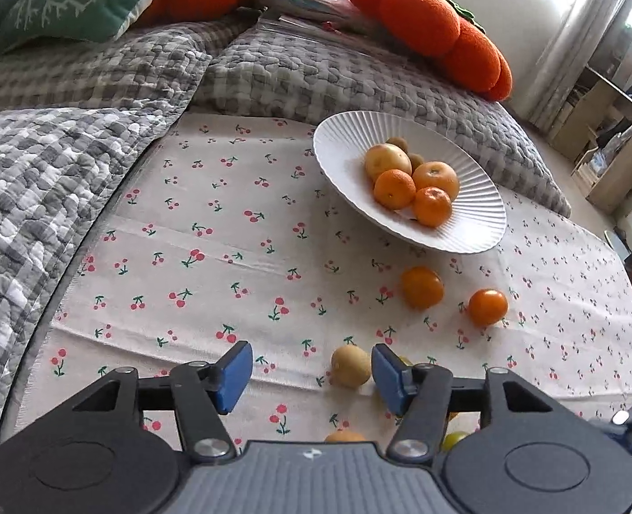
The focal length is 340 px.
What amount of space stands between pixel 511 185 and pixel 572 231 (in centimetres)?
14.6

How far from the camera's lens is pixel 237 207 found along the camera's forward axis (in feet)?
0.94

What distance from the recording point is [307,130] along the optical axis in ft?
1.25

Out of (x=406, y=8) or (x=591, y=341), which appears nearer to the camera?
(x=591, y=341)

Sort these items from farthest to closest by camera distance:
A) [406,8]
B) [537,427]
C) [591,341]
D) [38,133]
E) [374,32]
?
[374,32] → [406,8] → [591,341] → [38,133] → [537,427]

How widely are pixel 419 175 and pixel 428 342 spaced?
0.17 metres

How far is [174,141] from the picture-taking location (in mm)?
319

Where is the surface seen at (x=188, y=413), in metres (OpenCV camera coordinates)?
(-0.031, 0.038, 0.071)

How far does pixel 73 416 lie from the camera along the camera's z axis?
0.06 meters

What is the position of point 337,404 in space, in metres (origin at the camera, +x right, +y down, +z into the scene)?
(0.014, 0.094, 0.202)

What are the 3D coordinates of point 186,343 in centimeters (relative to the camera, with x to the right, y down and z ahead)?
(-8.4, 5.6, 20.2)

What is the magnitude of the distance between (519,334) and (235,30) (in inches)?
24.87

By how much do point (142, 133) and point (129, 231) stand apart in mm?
95

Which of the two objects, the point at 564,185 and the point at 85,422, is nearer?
the point at 85,422

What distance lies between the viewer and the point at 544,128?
6.192 ft

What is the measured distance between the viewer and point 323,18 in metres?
0.49

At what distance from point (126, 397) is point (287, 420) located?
0.13 metres

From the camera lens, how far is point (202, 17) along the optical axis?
43.3cm

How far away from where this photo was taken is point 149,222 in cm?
25.3

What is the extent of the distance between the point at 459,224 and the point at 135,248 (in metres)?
0.29

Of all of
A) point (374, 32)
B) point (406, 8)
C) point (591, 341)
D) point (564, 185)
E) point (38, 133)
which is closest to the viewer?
point (38, 133)

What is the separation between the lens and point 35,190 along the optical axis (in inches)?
7.23

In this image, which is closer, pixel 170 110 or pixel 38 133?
pixel 38 133
